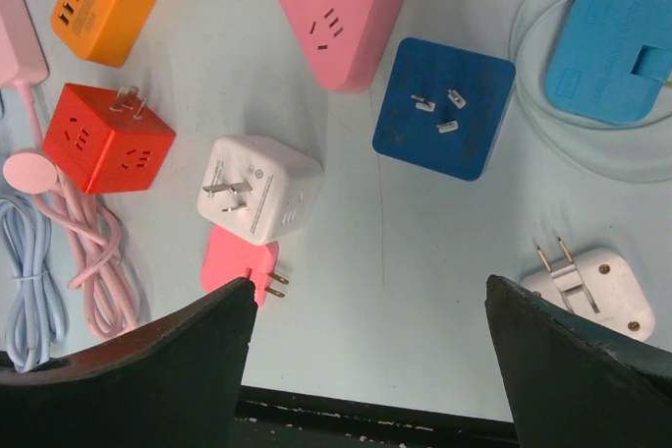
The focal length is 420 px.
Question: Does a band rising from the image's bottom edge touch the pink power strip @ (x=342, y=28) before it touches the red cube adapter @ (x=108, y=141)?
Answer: no

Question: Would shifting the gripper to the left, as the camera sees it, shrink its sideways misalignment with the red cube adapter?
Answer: yes

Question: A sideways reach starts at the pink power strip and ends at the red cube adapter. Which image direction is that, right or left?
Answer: left

